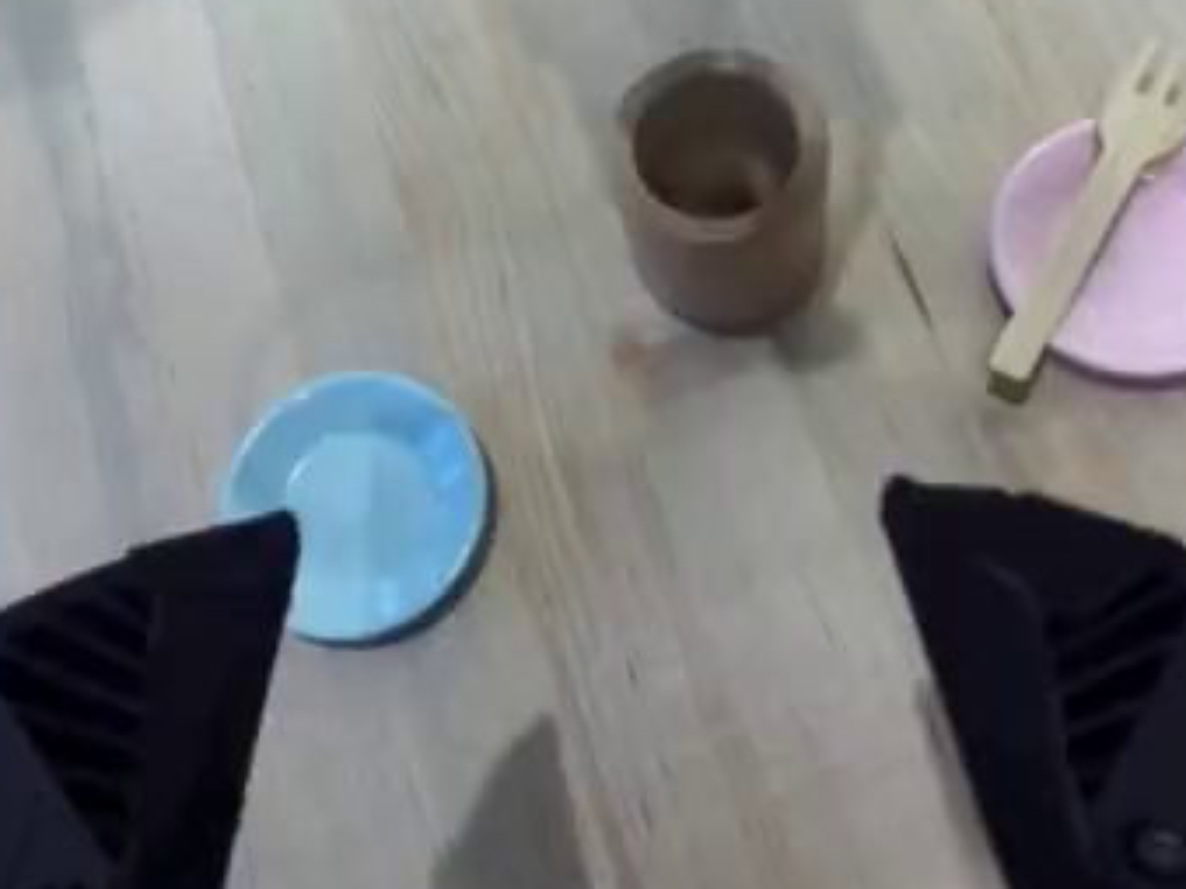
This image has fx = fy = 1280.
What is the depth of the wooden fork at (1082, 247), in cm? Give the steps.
Physical size ≈ 11.2 cm
Edge pixels: (1006, 401), (1177, 59)
Size in pixels = √((1177 − 1006)² + (401 − 59)²) = 382 px
Depth = focal length × physical size ÷ size in pixels = 1280 × 11.2 ÷ 382 = 37.5 cm
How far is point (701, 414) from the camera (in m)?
0.370
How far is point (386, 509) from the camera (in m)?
0.371
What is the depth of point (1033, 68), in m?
0.390
